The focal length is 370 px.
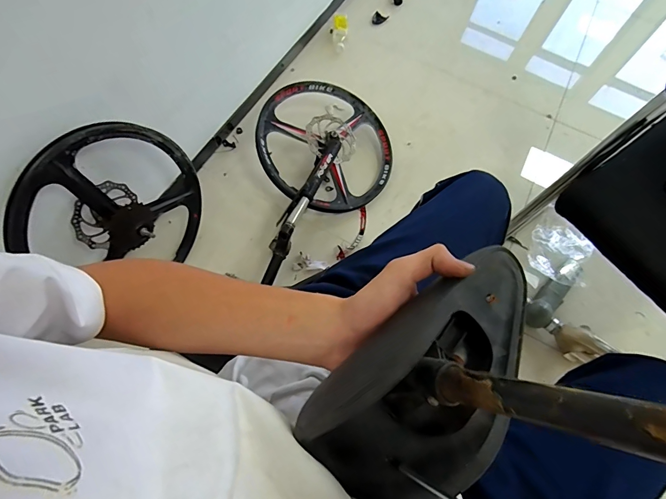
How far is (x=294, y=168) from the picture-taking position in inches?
48.17

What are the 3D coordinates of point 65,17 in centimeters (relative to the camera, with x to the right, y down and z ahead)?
(-32.1, -27.9, 44.7)

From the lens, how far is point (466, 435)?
255mm

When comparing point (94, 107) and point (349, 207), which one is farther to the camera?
point (349, 207)

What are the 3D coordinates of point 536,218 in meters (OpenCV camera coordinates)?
(0.613, -0.093, 1.123)

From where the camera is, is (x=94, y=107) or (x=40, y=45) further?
(x=94, y=107)

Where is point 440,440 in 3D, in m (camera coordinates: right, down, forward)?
(0.075, 0.134, 0.262)

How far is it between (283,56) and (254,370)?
1.203m

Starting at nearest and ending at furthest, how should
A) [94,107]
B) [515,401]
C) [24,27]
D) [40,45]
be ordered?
[515,401] < [24,27] < [40,45] < [94,107]

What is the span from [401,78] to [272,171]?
0.618 meters

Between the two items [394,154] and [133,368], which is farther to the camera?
[394,154]

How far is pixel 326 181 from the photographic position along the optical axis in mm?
1129

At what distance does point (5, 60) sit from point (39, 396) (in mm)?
454

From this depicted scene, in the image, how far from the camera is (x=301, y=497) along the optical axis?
0.254 m

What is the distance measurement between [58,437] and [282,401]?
175 mm

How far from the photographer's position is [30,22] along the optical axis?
413 millimetres

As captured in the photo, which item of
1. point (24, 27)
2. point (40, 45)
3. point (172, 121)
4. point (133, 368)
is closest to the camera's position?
point (133, 368)

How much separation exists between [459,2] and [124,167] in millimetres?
1478

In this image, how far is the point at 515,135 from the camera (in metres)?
1.257

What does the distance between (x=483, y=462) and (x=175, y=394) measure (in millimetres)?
211

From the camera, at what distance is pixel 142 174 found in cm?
87.2

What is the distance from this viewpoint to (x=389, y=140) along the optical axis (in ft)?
3.862

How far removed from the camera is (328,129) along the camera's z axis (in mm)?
1082
